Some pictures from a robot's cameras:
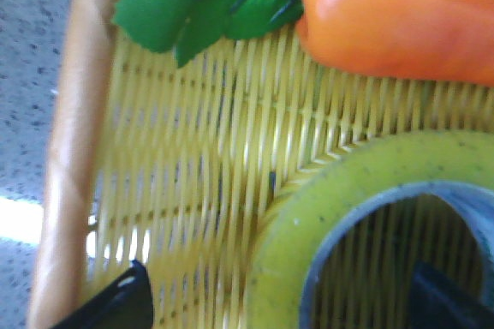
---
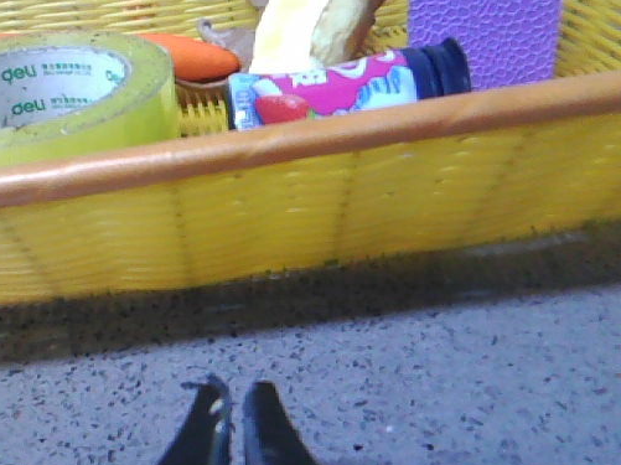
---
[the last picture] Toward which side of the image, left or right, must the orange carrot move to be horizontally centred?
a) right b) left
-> a)
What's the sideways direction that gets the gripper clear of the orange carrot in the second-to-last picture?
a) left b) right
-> a)
